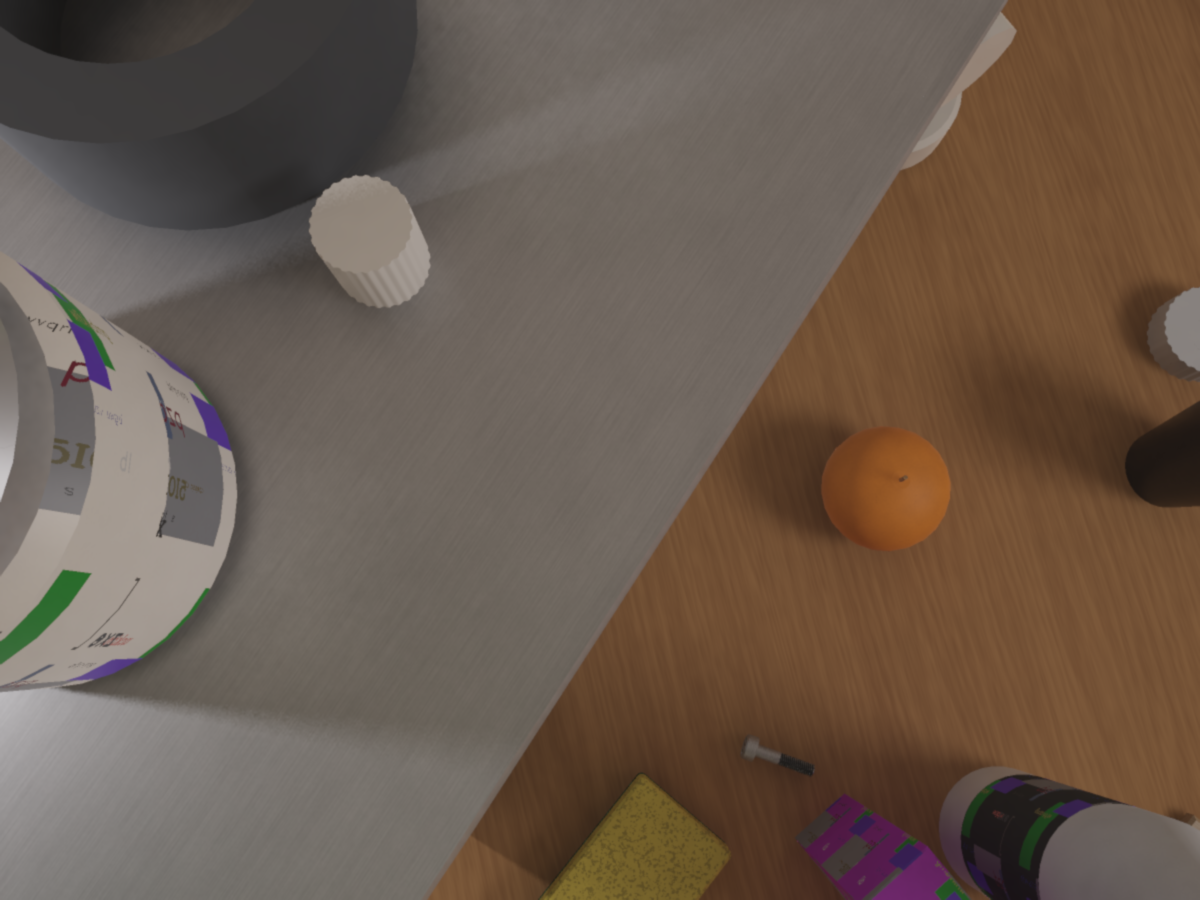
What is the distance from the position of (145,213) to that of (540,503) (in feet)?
0.395

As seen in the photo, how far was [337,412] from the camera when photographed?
0.261 meters

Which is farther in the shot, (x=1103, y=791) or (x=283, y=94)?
(x=1103, y=791)

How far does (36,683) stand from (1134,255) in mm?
707

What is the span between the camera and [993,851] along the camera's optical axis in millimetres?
557

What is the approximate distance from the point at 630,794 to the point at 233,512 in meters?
0.431

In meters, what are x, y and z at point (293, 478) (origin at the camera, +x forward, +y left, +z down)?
(0.258, 0.075, 0.007)

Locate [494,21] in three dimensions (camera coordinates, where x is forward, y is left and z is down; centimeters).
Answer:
(27.9, 2.8, -11.3)

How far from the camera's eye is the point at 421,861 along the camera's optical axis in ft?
0.796

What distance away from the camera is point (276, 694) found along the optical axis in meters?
0.249

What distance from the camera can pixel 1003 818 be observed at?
560mm

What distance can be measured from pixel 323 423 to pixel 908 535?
0.443 m

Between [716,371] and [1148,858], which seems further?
[1148,858]

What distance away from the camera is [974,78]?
64.7 centimetres

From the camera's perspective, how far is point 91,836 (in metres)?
0.244

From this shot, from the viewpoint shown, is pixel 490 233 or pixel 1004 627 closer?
pixel 490 233

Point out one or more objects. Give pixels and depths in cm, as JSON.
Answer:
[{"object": "cap", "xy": [370, 241], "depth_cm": 24.2}]

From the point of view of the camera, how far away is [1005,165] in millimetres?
722
